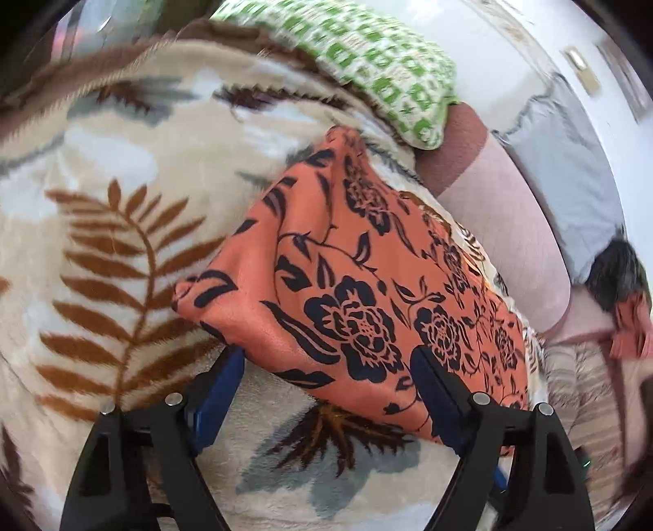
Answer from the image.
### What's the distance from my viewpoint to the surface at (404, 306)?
7.6 inches

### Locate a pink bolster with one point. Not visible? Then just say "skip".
(510, 229)

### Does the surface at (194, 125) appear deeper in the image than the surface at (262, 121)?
No

